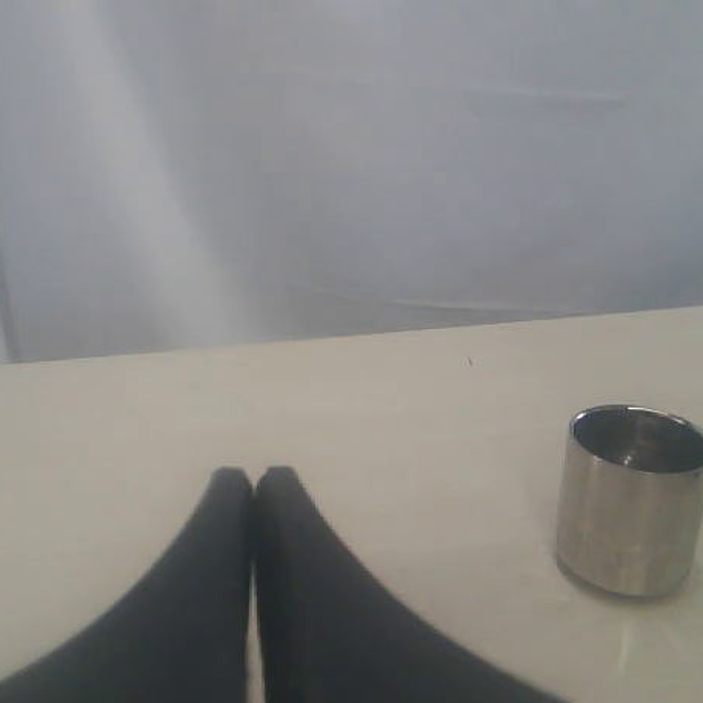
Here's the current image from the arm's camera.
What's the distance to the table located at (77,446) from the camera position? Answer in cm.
Its depth is about 57.3 centimeters.
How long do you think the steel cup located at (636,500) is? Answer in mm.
It comes to about 97 millimeters.
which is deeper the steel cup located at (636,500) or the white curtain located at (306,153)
That would be the white curtain.
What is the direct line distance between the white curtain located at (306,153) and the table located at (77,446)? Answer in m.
Just about 0.425 meters.
